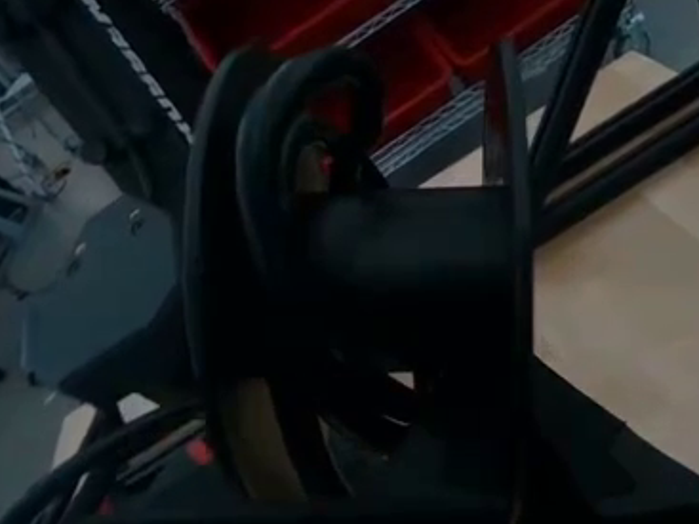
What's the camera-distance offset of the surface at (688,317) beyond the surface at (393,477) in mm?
311 mm, approximately.

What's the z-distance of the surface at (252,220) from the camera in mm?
About 102 mm.

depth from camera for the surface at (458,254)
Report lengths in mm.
About 97 mm from the camera.

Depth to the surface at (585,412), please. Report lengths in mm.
The surface at (585,412) sits about 74 mm away.

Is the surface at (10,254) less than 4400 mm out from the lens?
yes

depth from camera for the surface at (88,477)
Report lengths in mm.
Around 544 mm.

